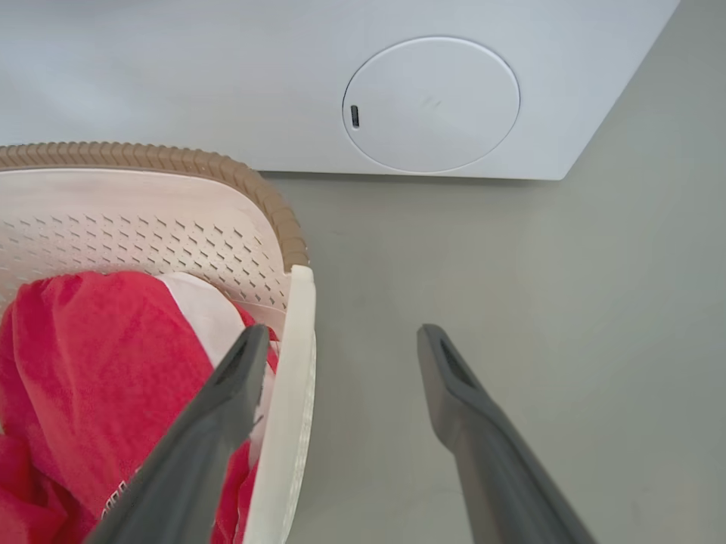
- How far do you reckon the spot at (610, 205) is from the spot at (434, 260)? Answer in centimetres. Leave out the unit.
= 14.1
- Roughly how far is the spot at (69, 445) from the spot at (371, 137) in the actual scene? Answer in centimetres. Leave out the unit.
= 25.1
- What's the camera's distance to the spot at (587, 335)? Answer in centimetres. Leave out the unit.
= 27.3
